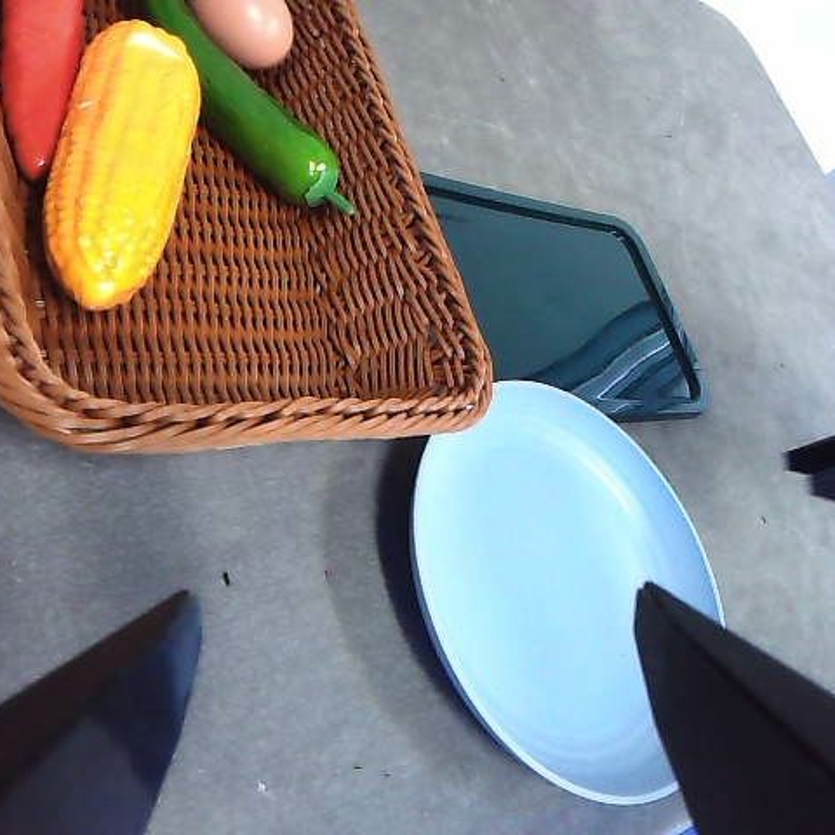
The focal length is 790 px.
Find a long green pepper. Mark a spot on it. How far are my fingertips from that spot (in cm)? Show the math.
Where the fingertips would meet: at (426, 608), depth ~ 12.3 cm
Long green pepper: at (251, 117), depth ~ 36.7 cm
Ahead = object depth - fingertip depth = 36.7 - 12.3 = 24.4 cm
Right of the fingertips ~ -7.9 cm
Down from the fingertips ~ -16.9 cm
Straight-line distance = sqrt(ahead**2 + right**2 + down**2) = sqrt(24.4**2 + (-7.9)**2 + (-16.9)**2) = 30.7 cm
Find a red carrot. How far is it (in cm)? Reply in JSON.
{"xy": [40, 70], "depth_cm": 30.3}
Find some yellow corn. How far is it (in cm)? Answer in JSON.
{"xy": [120, 160], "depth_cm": 28.5}
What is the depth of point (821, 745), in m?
0.076
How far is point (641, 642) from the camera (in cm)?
11.8
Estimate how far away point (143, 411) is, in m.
0.234
